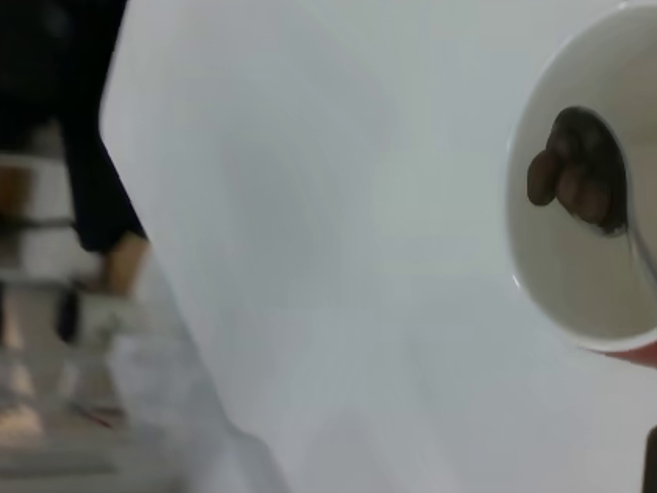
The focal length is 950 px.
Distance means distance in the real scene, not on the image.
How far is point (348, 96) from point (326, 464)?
18.8 cm

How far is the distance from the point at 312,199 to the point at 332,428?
123 millimetres

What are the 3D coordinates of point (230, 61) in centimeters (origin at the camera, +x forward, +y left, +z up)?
(62.3, 6.4, 12.1)

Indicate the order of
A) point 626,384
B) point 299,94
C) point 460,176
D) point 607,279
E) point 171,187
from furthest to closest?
point 171,187, point 299,94, point 460,176, point 626,384, point 607,279

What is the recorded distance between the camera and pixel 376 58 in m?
0.47

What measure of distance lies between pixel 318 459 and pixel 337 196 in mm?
135

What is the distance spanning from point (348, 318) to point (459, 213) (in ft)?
0.32

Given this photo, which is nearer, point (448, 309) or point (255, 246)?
point (448, 309)

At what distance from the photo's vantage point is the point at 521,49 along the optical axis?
14.78 inches

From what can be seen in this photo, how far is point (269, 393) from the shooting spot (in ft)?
1.77

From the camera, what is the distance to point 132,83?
79.5 cm

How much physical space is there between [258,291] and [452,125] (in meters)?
0.20

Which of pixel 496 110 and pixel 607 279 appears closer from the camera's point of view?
pixel 607 279

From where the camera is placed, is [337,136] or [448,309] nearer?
[448,309]

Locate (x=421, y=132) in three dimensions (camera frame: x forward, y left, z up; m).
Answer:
(0.432, -0.042, 0.052)

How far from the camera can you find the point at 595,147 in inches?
8.87

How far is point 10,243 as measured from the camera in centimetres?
275.7

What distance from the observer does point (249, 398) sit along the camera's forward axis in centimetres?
56.5

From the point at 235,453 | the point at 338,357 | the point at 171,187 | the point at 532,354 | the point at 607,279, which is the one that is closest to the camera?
the point at 607,279

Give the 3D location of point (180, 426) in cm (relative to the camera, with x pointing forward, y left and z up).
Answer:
(114.7, 17.5, -21.4)

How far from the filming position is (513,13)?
381 millimetres

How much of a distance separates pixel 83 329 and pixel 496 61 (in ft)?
3.35

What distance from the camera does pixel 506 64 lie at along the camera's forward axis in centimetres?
38.3
